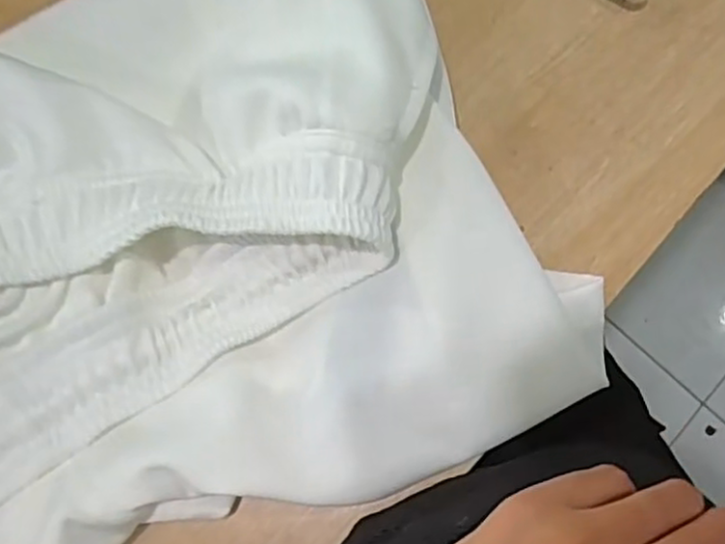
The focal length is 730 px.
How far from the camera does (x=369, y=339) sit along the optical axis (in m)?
0.336

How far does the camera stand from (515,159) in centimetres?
37.8

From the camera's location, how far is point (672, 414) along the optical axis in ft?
3.496

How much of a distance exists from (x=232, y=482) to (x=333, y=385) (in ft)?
0.194

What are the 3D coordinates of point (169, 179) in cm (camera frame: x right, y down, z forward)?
(-8.1, -3.7, 35.3)

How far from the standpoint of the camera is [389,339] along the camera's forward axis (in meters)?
0.335

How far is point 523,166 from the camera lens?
37.7cm

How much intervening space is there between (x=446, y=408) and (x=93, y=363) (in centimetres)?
15.3

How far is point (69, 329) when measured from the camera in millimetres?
348

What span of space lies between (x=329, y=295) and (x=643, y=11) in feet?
0.732

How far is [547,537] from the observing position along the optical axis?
0.636 ft

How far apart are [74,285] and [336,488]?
0.146 m

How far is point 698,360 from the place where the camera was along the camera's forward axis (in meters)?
1.115

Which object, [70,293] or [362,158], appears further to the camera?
[70,293]

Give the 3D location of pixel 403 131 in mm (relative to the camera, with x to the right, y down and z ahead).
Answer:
(20, -58, 330)

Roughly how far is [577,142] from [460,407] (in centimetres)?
15.0

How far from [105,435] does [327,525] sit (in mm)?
106

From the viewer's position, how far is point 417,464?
1.083 ft

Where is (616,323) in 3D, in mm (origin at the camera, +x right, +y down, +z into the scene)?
(407, 81, 1120)
